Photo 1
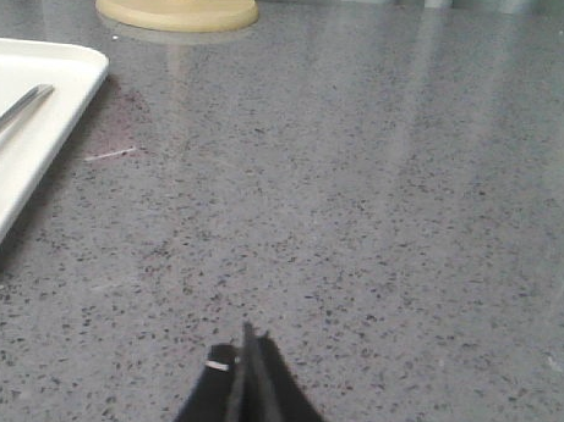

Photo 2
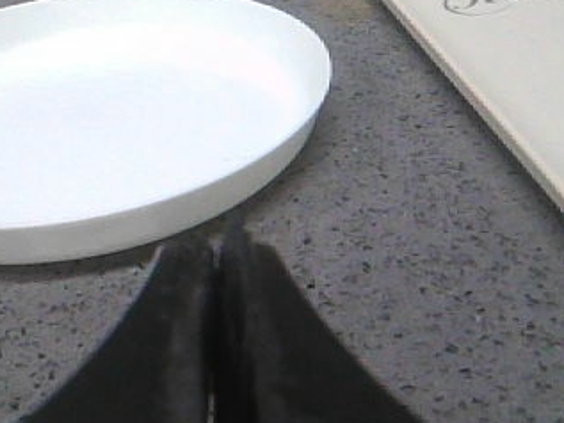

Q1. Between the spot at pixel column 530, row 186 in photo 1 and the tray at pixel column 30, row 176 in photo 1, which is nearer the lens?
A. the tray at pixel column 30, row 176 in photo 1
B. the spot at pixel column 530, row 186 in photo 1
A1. A. the tray at pixel column 30, row 176 in photo 1

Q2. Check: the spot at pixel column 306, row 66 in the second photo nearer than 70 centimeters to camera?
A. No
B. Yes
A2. B. Yes

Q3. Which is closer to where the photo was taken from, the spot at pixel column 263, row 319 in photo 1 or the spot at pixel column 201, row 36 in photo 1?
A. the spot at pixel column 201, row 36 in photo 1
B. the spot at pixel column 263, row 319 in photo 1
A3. B. the spot at pixel column 263, row 319 in photo 1

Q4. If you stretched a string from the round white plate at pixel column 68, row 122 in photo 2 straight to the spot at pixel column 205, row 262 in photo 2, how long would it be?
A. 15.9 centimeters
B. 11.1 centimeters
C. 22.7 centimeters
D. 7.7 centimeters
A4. C. 22.7 centimeters

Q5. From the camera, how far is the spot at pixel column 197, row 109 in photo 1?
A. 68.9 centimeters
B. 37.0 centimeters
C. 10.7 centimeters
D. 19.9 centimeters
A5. B. 37.0 centimeters

